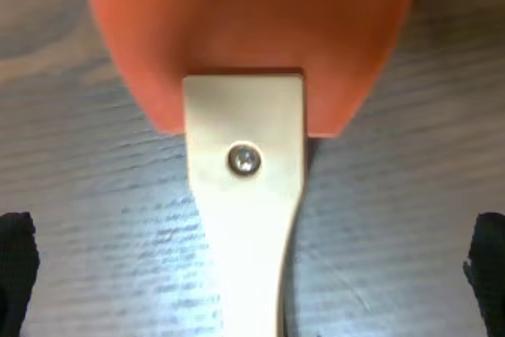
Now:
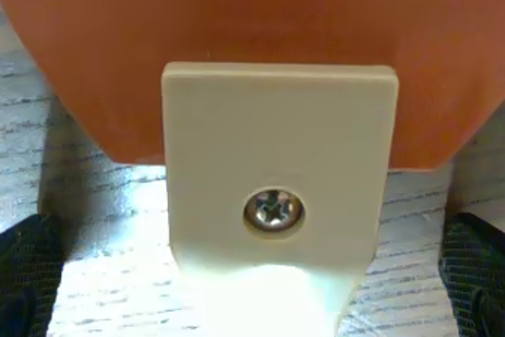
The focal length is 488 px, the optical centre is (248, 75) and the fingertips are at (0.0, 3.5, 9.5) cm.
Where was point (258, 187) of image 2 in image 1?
[235, 142]
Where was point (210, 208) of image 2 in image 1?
[209, 157]
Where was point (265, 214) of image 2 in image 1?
[240, 162]
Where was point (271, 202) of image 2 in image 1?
[243, 153]
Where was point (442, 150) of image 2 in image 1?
[336, 124]
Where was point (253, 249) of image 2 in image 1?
[234, 185]
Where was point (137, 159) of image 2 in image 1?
[172, 128]
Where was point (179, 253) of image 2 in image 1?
[194, 187]
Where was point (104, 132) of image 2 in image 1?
[155, 113]
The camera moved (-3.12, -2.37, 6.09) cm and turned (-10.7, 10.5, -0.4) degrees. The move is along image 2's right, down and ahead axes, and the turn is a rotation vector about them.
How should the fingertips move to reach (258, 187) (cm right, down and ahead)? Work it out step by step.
Same point in image 1: (235, 142)
Lens distortion: small
Without the rotation = (235, 142) rotated by (10.7, -10.5, 0.4) degrees = (144, 50)
Disparity in y = 50 - 187 = -137 px
Pixels from centre = 50 - 75 = -25 px
Depth = (focal length × move down - pixels from centre × move ahead) / disparity = (488 × (-2.37) - (-25) × 6.09) / (-137) = (-1156.56 - (-152.25)) / (-137) = -1004.31 / (-137) = 7.3 cm
Right of the camera = (x - centre x) × depth / focal length = (258 - 248) × 7.3 / 488 = 0.1 cm
Down from the camera = (y - centre y) × depth / focal length = (187 - 75) × 7.3 / 488 = 1.7 cm
Offset = (right, down, depth) - fingertips = (0.1, 1.7, 7.3) - (0.0, 3.5, 9.5) = (0.1, -1.8, -2.2) cm
Between the fingers? no
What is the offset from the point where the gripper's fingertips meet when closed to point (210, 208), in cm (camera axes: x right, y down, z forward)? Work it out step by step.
Same point in image 1: (209, 157)
Lens distortion: small
Without the rotation = (209, 157) rotated by (10.7, -10.5, 0.4) degrees = (117, 65)
Disparity in y = 65 - 208 = -143 px
Pixels from centre = 65 - 75 = -10 px
Depth = (focal length × move down - pixels from centre × move ahead) / disparity = (488 × (-2.37) - (-10) × 6.09) / (-143) = (-1156.56 - (-60.9)) / (-143) = -1095.66 / (-143) = 7.7 cm
Right of the camera = (x - centre x) × depth / focal length = (210 - 248) × 7.7 / 488 = -0.6 cm
Down from the camera = (y - centre y) × depth / focal length = (208 - 75) × 7.7 / 488 = 2.1 cm
Offset = (right, down, depth) - fingertips = (-0.6, 2.1, 7.7) - (0.0, 3.5, 9.5) = (-0.6, -1.4, -1.8) cm
Between the fingers? no
